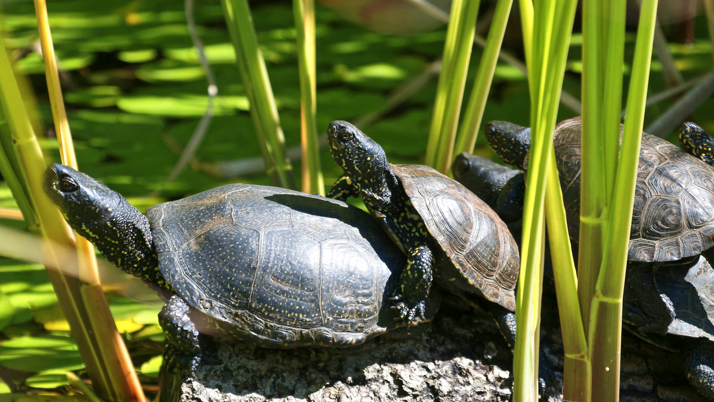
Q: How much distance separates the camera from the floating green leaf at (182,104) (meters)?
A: 0.544 meters.
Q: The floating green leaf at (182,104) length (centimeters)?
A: I'd put the floating green leaf at (182,104) at 10.0 centimeters.
